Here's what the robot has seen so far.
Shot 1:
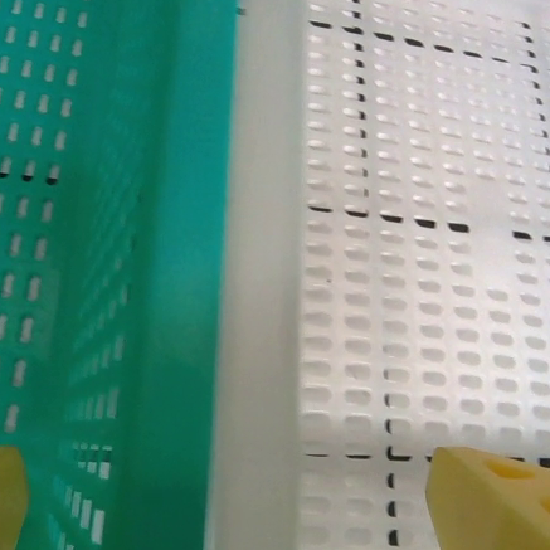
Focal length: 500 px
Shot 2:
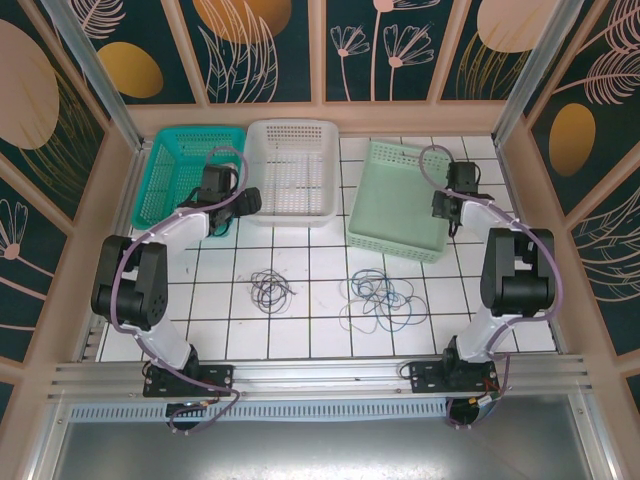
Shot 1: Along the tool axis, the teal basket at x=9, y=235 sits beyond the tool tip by 10.1 cm.
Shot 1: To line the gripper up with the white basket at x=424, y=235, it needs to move 8.5 cm right.
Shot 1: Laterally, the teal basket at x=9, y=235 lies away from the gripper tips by 7.9 cm left.
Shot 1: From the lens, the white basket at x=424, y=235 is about 21.3 cm away.
